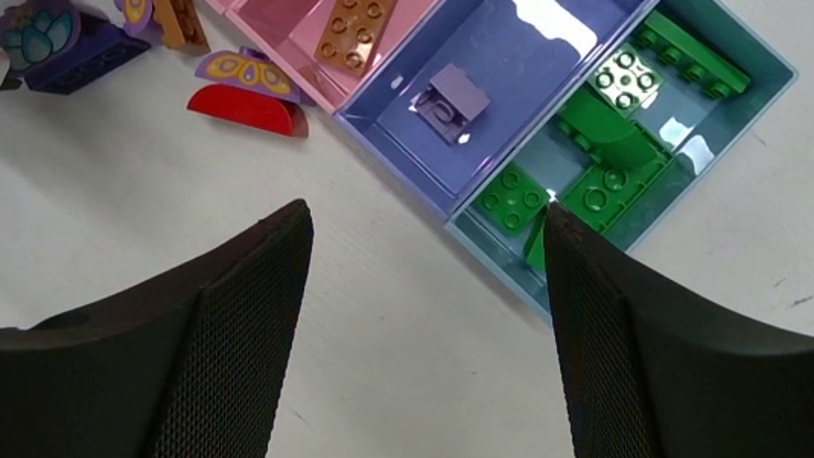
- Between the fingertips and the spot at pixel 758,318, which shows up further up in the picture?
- The fingertips.
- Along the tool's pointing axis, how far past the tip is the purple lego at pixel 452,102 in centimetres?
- Roughly 14.0 cm.
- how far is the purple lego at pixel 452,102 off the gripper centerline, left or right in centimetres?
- Right by 0.6 cm.
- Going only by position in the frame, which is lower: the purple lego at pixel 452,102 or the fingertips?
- The fingertips.
